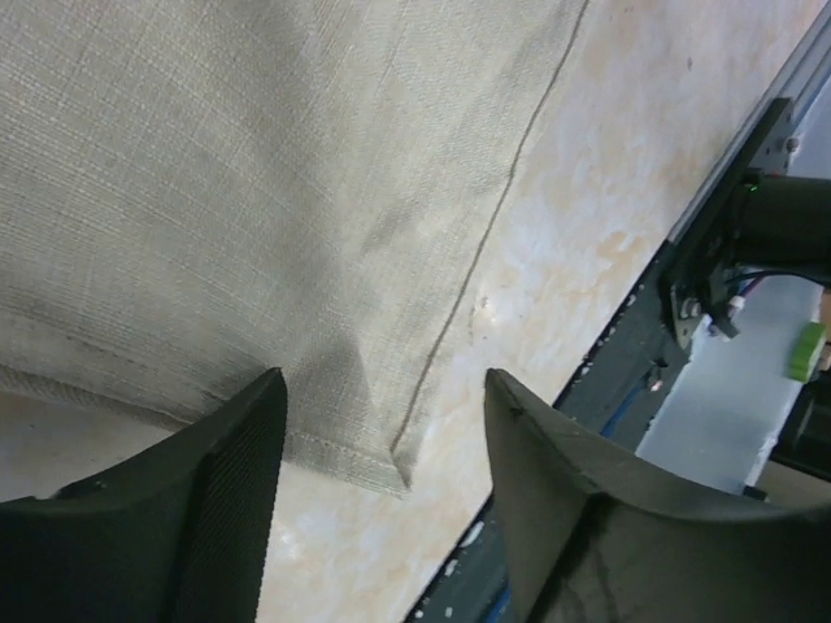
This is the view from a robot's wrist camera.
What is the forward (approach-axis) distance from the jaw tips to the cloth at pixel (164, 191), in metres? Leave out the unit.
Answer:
0.019
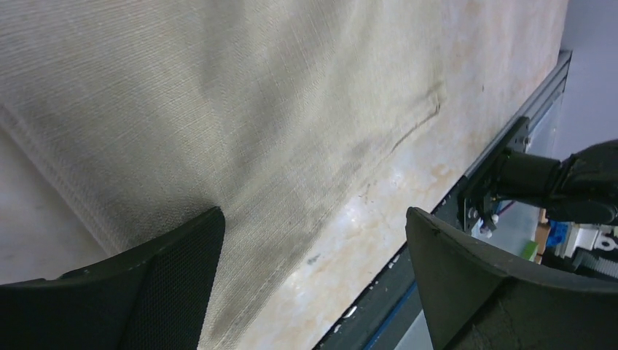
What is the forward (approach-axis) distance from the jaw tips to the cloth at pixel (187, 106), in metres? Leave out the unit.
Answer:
0.023
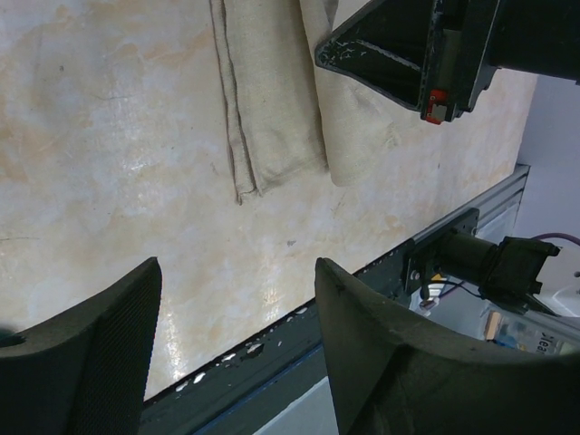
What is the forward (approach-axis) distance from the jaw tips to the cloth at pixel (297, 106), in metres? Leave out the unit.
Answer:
0.183
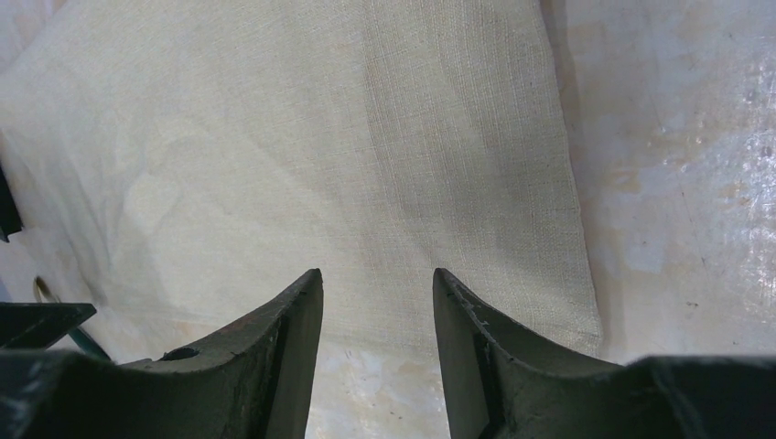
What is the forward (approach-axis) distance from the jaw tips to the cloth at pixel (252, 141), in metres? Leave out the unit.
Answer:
0.100
